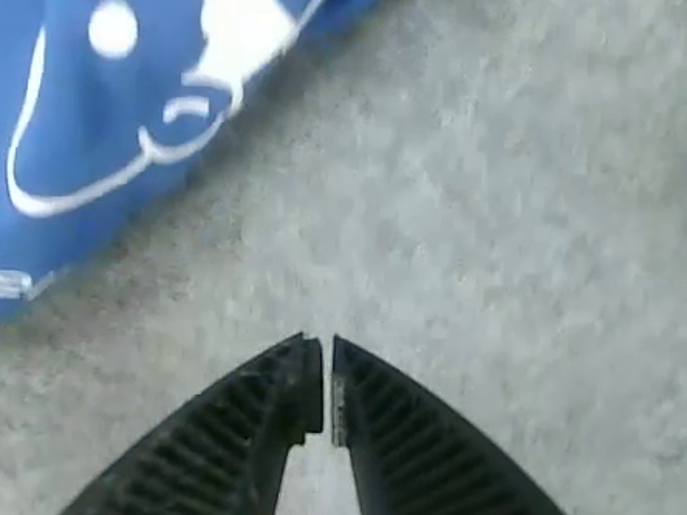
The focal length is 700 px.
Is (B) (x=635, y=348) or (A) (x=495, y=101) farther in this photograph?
(B) (x=635, y=348)

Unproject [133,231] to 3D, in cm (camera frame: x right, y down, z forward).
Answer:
(-6.8, -0.9, 23.1)

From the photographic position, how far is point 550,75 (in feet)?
0.67

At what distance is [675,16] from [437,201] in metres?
0.08

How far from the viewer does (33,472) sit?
270mm

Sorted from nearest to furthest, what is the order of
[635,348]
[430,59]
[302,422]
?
[302,422] < [430,59] < [635,348]

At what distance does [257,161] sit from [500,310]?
9.3 centimetres

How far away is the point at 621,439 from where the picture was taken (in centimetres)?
24.8

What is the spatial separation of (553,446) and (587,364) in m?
0.04

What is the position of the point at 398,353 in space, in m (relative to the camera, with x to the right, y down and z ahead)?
(0.019, 0.033, 0.241)

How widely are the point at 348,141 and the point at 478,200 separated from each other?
44 mm

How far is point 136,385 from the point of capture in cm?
25.3

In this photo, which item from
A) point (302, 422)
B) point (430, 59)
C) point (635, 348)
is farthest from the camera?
point (635, 348)

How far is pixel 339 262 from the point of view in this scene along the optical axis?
0.753 feet

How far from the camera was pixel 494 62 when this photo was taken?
20.3cm

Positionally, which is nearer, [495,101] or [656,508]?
[495,101]

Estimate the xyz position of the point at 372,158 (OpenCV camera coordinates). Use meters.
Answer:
(0.009, -0.030, 0.216)

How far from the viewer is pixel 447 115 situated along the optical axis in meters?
0.21

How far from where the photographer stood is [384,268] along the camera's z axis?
22.9cm

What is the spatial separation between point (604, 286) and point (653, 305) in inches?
0.71

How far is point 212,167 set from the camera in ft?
0.72

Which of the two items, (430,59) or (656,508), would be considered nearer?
(430,59)

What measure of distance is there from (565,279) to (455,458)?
140mm
